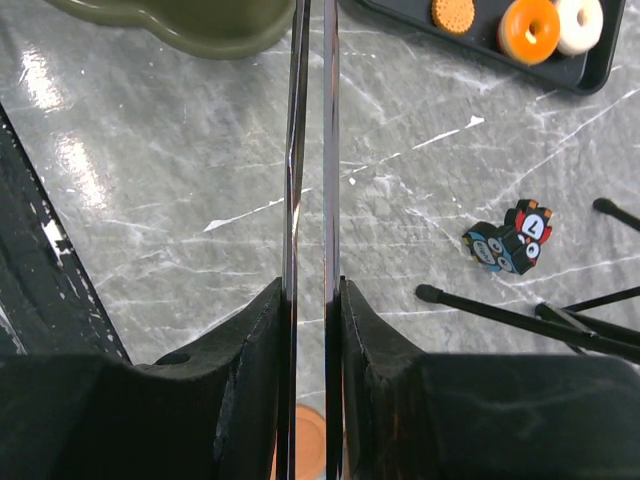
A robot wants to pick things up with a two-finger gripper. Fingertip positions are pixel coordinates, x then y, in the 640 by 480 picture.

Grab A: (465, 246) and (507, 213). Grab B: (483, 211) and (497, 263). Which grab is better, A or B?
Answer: A

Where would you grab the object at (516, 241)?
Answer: [[472, 258], [509, 221]]

